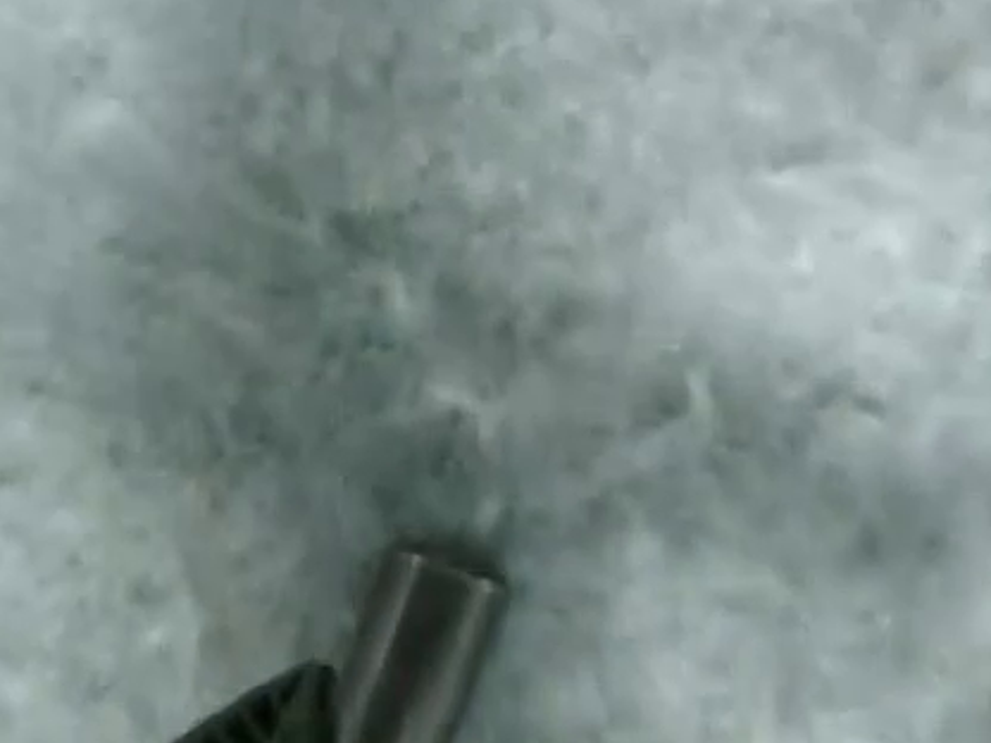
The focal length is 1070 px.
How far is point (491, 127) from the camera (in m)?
0.149
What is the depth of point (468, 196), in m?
0.150
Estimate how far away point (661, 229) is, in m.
0.145
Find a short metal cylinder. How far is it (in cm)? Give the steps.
Position in the image: (422, 677)
Edges: (345, 653), (468, 699)
Size in pixels = √((468 − 345)² + (699 − 653)²) = 131 px
Physical size ≈ 1.8 cm
Distance from the camera = focal length × physical size ÷ size in pixels = 1070 × 1.8 ÷ 131 = 14.7 cm
